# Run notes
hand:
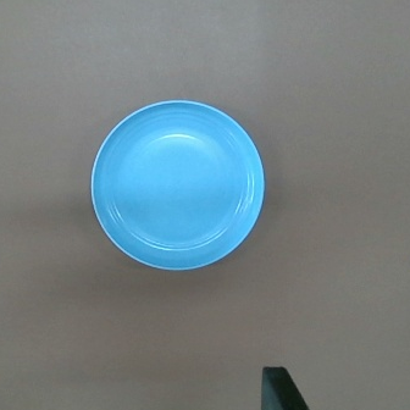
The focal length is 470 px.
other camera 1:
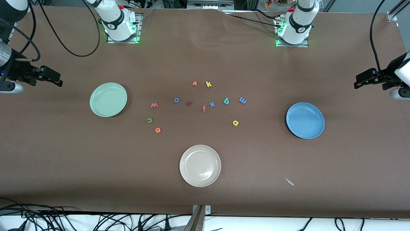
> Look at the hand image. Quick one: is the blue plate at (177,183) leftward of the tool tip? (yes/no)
No.
